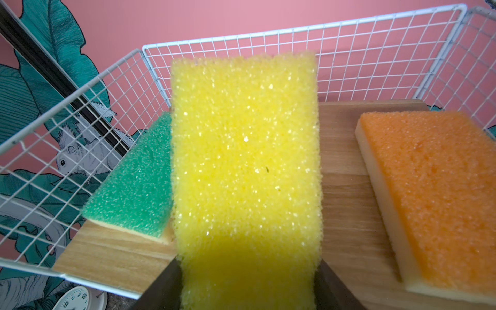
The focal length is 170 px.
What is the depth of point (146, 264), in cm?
11.5
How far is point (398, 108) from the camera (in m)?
0.170
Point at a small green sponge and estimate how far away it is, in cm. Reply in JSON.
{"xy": [130, 204], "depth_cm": 12.2}
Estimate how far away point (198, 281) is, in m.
0.071
